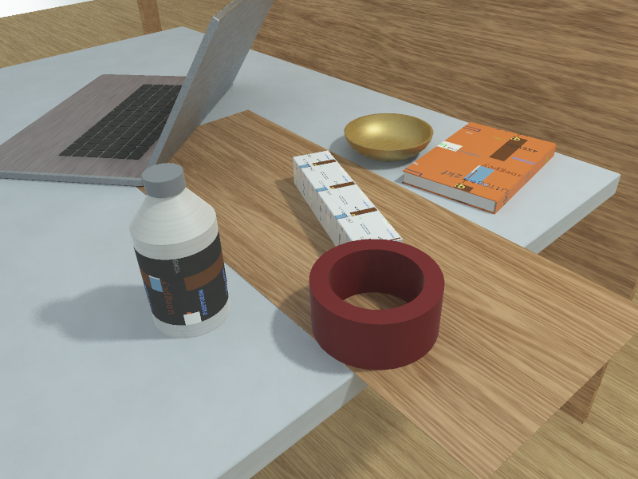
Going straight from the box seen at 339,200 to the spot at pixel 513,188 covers 20.6 cm.
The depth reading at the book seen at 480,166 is 65.9 cm.
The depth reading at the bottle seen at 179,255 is 41.9 cm.
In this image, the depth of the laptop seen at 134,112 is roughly 83.7 cm.
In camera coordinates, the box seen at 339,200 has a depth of 56.7 cm.
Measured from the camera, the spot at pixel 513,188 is 62.5 cm away.
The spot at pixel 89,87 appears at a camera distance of 93.8 cm.
